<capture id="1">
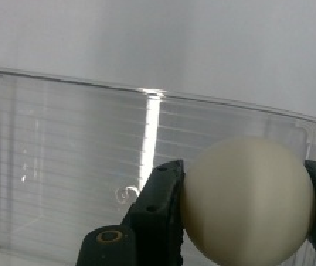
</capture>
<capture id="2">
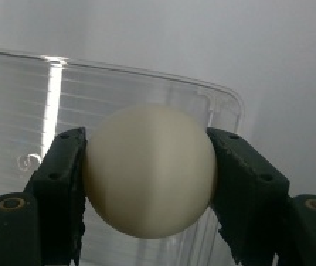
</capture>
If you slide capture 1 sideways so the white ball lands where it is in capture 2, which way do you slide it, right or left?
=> left
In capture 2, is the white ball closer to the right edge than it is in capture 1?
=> no
